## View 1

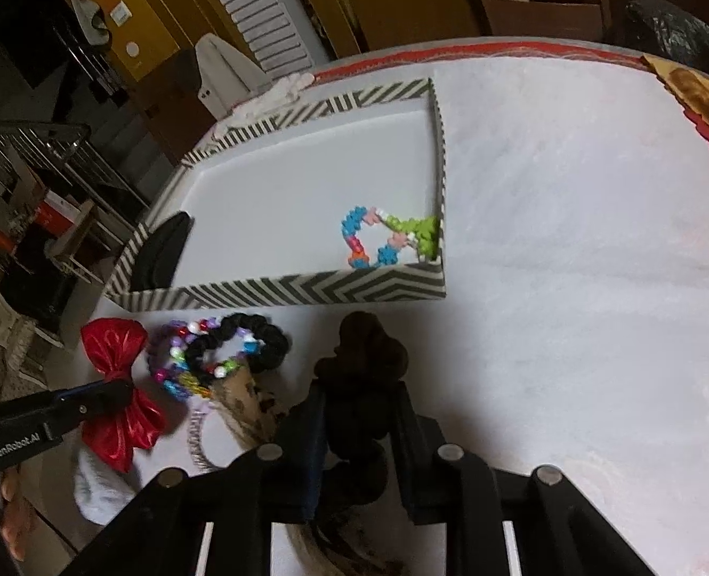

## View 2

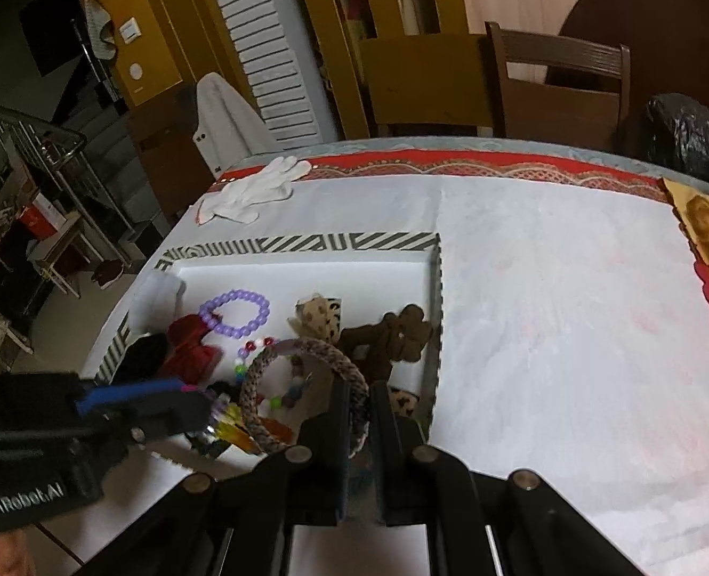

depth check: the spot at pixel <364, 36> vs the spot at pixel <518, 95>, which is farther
The spot at pixel <364, 36>
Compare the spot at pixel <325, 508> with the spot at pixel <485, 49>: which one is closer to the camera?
The spot at pixel <325, 508>
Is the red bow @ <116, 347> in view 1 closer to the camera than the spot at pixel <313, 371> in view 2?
Yes
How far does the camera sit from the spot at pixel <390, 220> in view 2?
35.7 centimeters
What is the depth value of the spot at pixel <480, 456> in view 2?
18.5 centimeters
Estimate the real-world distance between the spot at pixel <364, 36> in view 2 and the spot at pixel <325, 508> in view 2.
110.9 centimeters
